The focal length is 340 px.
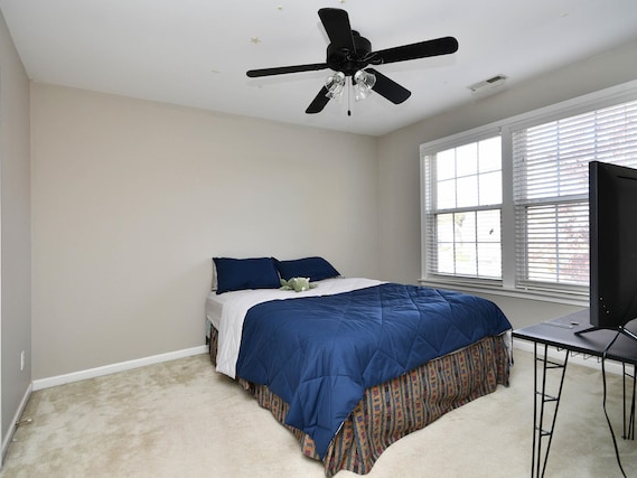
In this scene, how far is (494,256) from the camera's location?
3.60 m

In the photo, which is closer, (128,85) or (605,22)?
(605,22)

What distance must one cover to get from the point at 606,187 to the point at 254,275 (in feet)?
9.32

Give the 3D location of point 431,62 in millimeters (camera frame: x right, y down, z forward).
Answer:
(915, -1436, 2773)

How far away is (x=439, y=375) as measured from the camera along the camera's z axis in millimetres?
2160

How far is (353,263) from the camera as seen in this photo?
4633 mm

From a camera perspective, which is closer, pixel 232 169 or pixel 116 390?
pixel 116 390

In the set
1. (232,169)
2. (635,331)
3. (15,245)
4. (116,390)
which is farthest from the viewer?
(232,169)

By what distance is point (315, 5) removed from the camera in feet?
6.73

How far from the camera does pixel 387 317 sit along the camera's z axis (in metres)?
2.14

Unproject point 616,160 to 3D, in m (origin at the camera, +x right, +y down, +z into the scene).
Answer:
(2.37, -0.62, 2.76)

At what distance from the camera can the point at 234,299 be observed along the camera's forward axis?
2.89 m

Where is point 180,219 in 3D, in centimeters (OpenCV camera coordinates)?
(-140, -19, 337)

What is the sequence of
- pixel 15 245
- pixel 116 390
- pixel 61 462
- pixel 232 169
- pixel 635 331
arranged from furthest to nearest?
pixel 232 169 → pixel 116 390 → pixel 15 245 → pixel 61 462 → pixel 635 331

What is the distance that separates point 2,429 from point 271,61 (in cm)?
295

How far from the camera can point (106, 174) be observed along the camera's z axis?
303 centimetres

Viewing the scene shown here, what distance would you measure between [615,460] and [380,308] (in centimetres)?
139

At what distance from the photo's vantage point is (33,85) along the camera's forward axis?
275cm

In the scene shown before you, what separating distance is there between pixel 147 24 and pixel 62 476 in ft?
8.67

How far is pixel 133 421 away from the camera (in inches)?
85.1

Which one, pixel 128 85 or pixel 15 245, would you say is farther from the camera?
pixel 128 85

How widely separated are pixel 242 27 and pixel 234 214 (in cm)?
189

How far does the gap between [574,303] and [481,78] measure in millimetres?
2139
